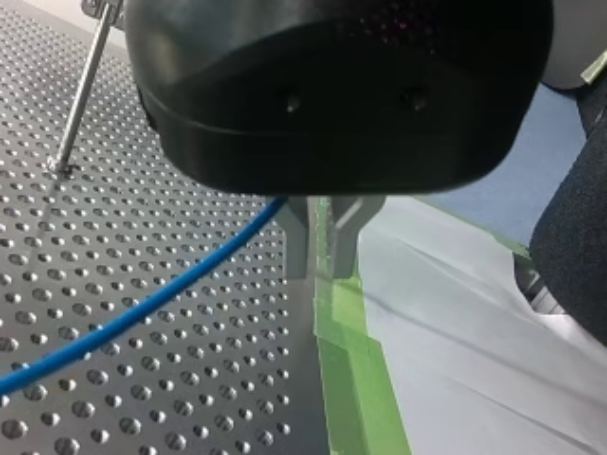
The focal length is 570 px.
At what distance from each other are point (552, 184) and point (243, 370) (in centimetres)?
88.1

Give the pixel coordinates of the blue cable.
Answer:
(103, 334)

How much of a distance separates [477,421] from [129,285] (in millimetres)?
233

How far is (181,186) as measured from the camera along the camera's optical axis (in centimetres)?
45.8

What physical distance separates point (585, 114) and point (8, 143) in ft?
3.62

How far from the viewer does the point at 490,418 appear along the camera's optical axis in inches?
15.10

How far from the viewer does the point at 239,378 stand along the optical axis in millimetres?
290

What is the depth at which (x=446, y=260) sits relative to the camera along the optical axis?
25.50 inches

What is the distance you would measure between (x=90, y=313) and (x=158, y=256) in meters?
0.08

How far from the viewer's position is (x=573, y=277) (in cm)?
71.2

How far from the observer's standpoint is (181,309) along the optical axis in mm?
318

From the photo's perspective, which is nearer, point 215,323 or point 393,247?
point 215,323

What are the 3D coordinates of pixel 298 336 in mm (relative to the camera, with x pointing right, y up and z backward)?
(-3, -67, -351)

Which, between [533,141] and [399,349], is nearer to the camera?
[399,349]

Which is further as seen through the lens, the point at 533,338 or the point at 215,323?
the point at 533,338

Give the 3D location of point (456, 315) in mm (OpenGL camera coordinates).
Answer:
(136, -79, -520)

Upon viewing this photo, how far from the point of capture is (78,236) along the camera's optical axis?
331mm

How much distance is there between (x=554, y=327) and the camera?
2.213ft
